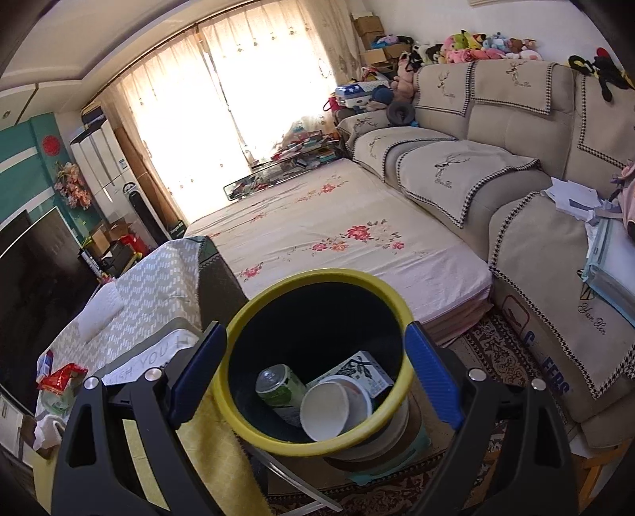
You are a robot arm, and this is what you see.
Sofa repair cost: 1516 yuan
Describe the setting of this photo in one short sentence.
It is a cluttered living room with a large curtained window.
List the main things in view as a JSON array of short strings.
["bin with a yellow rim", "can", "white cup", "printed box", "bed with floral sheet", "sofa", "stuffed toys", "curtains", "television", "patterned rug", "cloth-covered table", "red wrapper", "gripper"]
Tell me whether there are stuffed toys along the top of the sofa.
Yes, there are.
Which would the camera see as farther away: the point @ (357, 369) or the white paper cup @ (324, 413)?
point @ (357, 369)
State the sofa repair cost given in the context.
1516 yuan
